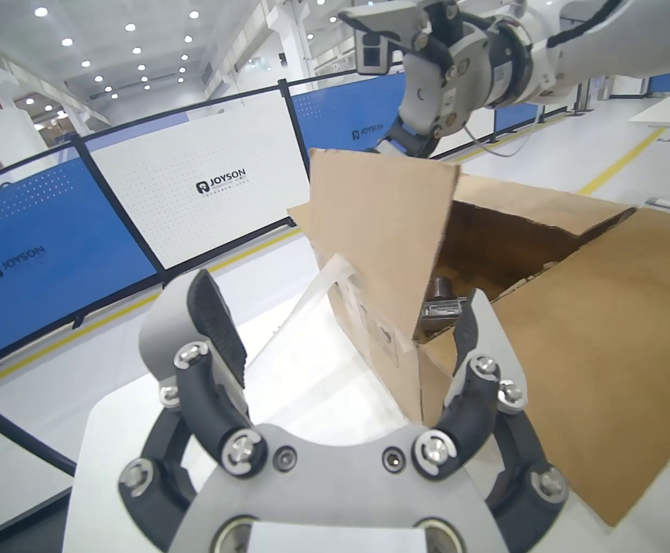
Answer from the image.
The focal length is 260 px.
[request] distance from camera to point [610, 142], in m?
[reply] 2.522 m
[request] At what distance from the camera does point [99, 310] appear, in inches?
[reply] 80.3 in
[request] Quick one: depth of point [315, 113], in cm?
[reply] 222.9 cm
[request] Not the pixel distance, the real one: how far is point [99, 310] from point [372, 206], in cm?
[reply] 270.0 cm
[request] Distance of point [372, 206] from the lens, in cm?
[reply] 19.5 cm
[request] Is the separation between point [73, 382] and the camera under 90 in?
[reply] yes
